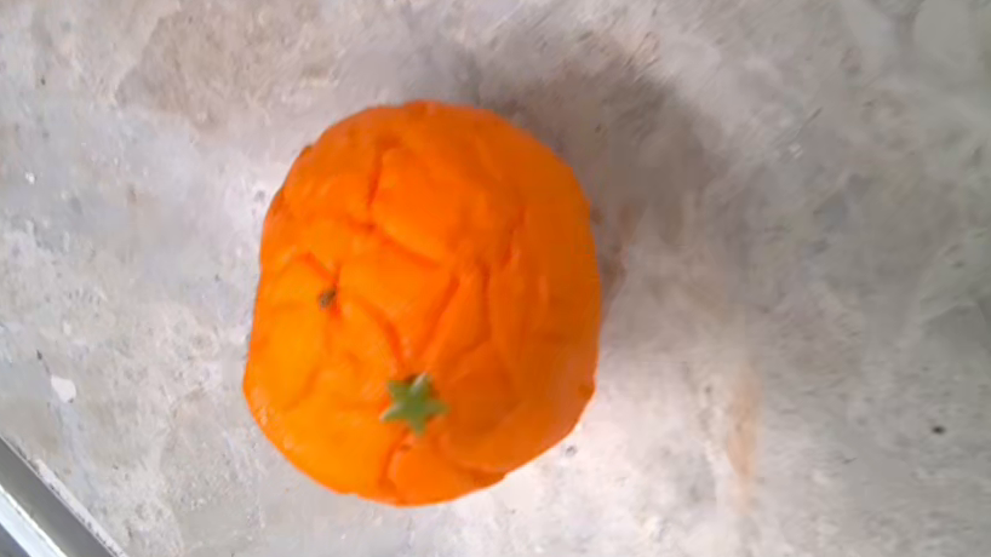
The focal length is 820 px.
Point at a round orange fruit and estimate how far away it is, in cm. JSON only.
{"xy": [429, 297], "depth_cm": 13.6}
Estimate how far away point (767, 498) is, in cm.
18.3
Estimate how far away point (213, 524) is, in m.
0.218
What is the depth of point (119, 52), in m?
0.222
